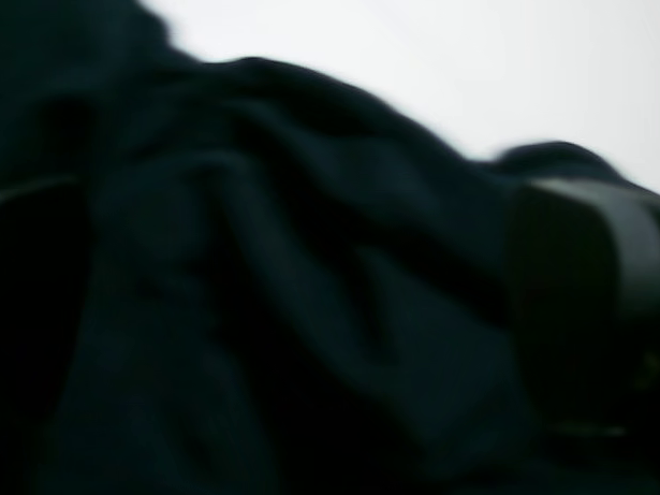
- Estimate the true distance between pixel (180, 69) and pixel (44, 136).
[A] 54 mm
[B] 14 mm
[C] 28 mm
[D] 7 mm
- A
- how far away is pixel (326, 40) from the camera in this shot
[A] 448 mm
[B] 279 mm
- B
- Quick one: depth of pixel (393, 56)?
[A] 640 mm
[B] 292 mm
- B
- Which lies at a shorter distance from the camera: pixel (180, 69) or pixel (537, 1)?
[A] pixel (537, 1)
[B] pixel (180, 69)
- B
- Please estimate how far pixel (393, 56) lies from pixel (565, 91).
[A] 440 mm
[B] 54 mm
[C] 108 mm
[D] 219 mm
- C
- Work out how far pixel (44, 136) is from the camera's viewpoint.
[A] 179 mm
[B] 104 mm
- A
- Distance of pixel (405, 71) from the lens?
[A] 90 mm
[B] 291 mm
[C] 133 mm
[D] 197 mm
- B
